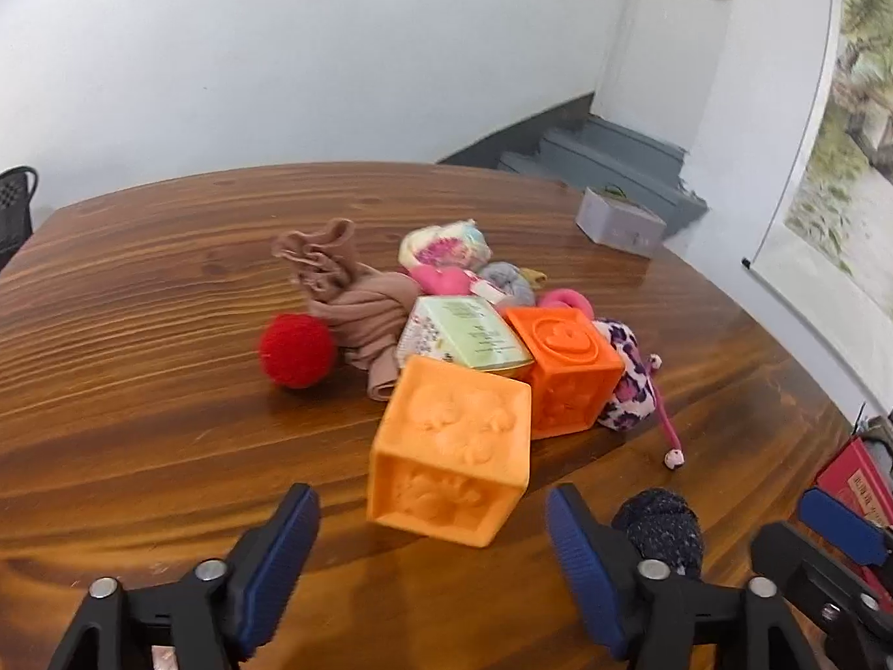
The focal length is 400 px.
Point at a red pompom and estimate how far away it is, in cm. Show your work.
Location: (297, 350)
Edge pixels: (297, 314), (297, 388)
Apparent size = 388 - 314 = 74 px
Real size ~ 3.8 cm
Distance = focal length * real size / apparent size = 400 * 3.8 / 74 = 20.5 cm
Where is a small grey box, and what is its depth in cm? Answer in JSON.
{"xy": [616, 224], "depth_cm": 46.1}
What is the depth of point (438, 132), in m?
1.603
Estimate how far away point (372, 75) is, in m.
1.318
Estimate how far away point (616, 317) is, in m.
0.339
